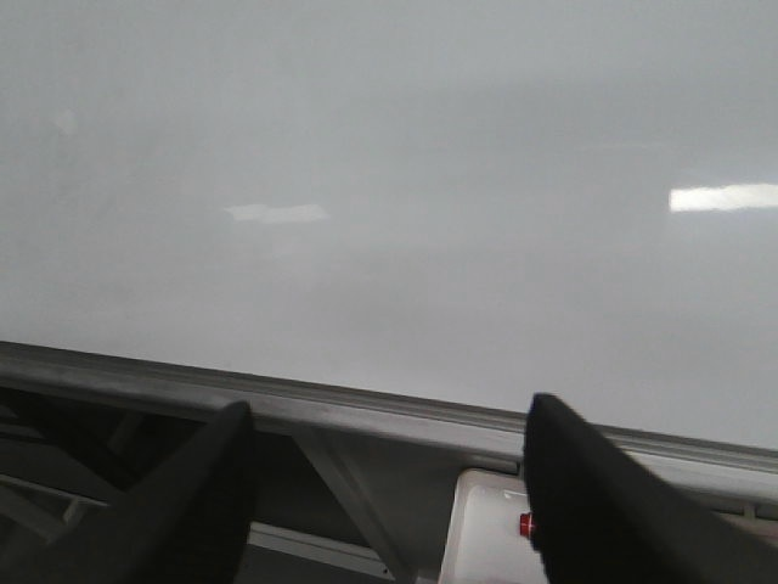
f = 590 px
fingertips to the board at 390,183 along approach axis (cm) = 14.0
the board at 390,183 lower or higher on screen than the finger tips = higher
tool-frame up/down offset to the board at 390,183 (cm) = up by 2.3
